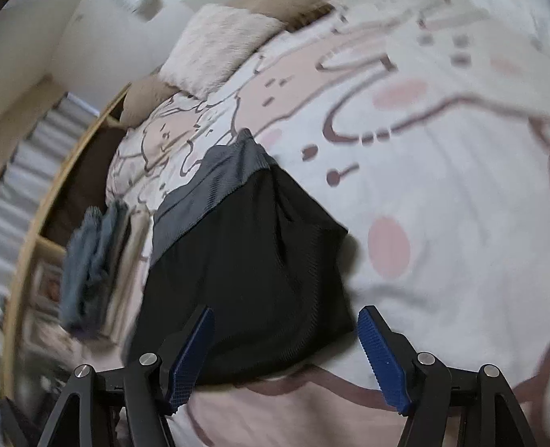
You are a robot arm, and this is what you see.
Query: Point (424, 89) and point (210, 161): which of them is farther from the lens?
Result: Point (210, 161)
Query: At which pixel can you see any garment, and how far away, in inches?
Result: (244, 274), 7.5 in
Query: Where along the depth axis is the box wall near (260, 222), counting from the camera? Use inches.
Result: I don't see the box wall anywhere in the frame.
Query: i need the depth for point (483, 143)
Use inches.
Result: Around 4.7 in
